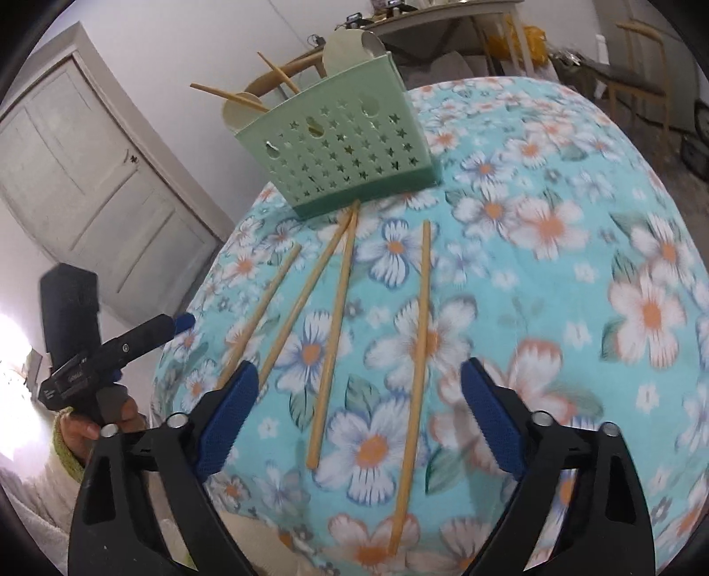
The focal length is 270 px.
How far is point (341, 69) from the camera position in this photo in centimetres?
21.0

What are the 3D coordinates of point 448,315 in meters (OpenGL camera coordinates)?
(0.054, -0.015, -0.166)

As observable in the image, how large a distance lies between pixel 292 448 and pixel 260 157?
0.284m

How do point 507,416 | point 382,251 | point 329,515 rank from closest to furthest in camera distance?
point 507,416 < point 329,515 < point 382,251

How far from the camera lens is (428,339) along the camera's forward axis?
0.164 m

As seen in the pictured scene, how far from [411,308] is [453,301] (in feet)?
0.097

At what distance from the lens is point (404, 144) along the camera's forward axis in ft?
0.756

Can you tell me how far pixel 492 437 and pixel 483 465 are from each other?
4.7cm

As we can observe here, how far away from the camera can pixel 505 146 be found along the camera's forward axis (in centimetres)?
23.3

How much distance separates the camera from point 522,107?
0.273m

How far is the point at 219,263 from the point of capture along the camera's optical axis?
357 mm

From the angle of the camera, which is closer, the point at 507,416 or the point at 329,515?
the point at 507,416

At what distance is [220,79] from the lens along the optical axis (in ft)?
3.931

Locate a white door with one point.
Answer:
(89, 177)

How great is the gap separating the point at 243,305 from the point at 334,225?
0.131m

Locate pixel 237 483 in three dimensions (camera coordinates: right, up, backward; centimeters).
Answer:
(-9.4, -14.4, -15.1)

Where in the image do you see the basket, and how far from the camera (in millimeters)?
[346, 155], 251 millimeters

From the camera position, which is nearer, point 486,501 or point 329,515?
point 486,501

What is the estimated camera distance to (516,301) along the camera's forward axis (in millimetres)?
149
